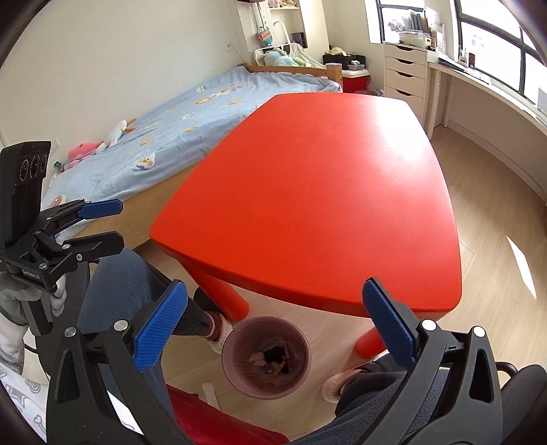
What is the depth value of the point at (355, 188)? Roughly 326 mm.
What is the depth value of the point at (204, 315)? Roughly 491 mm.
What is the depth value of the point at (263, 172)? Roughly 398 mm.
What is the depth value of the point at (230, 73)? Roughly 1490 mm.
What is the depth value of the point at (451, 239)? Roughly 224 mm.
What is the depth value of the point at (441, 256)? Roughly 214 mm.
